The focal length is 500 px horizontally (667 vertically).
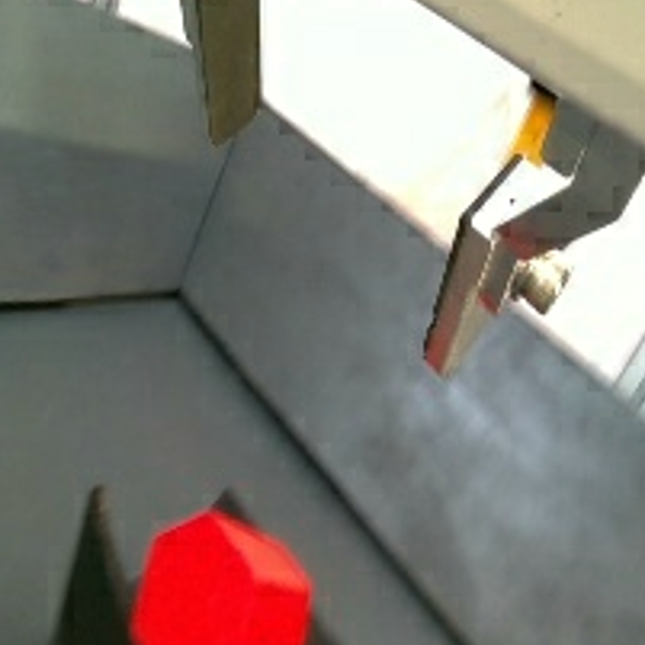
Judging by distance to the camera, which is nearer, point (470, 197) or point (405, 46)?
point (470, 197)

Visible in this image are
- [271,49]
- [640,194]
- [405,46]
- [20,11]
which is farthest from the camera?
[271,49]

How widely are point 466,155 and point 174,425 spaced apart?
39.0cm

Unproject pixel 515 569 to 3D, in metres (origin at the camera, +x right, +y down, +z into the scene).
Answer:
(0.140, 0.135, 0.374)

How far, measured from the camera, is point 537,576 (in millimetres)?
370

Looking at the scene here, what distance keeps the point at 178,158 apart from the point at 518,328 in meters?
0.35

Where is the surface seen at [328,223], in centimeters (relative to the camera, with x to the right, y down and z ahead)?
(0.6, -7.7, 51.7)

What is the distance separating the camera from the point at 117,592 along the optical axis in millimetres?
200

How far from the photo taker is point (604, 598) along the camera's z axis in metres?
0.36

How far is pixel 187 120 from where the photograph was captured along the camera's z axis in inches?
20.53

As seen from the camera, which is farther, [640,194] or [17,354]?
[640,194]

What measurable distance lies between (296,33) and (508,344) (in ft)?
1.48

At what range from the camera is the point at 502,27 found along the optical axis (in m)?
0.07

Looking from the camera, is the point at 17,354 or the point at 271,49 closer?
the point at 17,354

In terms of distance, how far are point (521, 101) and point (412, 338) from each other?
243mm

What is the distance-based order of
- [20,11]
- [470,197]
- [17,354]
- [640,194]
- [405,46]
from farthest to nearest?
[405,46] → [470,197] → [640,194] → [20,11] → [17,354]

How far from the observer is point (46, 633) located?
0.768ft

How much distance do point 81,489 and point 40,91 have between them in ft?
0.83

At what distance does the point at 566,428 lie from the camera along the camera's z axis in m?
0.41

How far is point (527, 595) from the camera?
366mm

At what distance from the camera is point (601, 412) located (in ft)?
1.36

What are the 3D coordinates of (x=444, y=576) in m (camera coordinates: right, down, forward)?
(0.090, 0.140, 0.375)

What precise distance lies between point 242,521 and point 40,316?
0.22 metres
